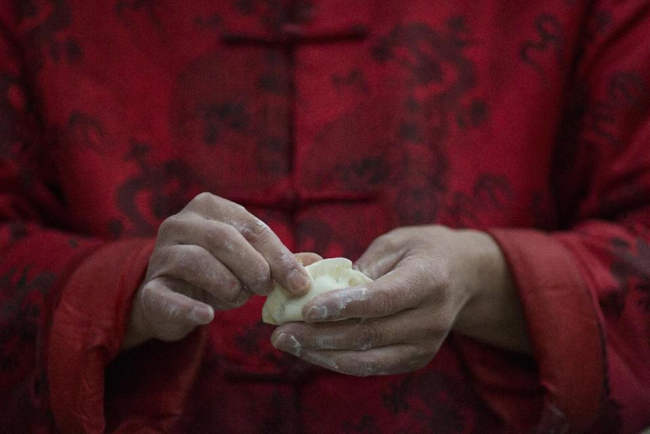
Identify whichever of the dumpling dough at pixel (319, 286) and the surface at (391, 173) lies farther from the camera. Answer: surface at (391, 173)
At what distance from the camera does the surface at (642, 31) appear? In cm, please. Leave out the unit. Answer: 70.5
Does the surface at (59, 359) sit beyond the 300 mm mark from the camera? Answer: yes
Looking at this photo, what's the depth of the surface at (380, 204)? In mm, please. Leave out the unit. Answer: 701
